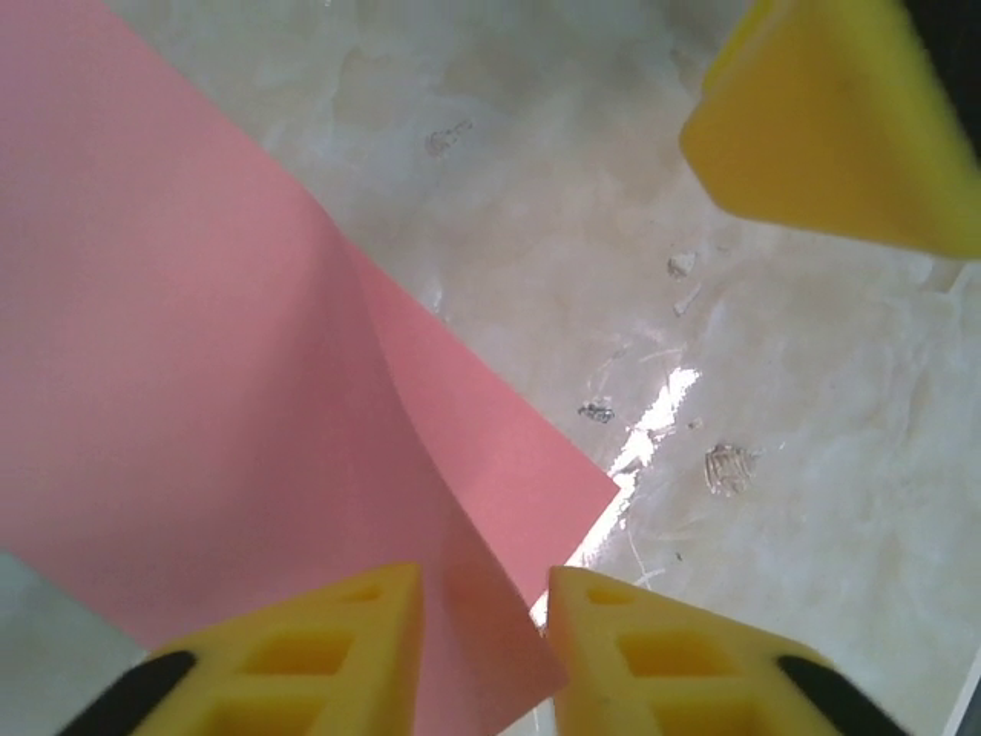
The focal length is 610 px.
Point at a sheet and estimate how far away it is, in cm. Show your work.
Position in the image: (184, 384)
Edges: (58, 583), (362, 254)
Apparent size = sqrt((362 - 58)^2 + (583 - 254)^2) = 448 px
Physical size: about 9.7 cm
Distance = focal length * physical size / apparent size = 610 * 9.7 / 448 = 13.2 cm
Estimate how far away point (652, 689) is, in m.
0.059
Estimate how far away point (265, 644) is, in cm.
7.0
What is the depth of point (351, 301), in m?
0.144
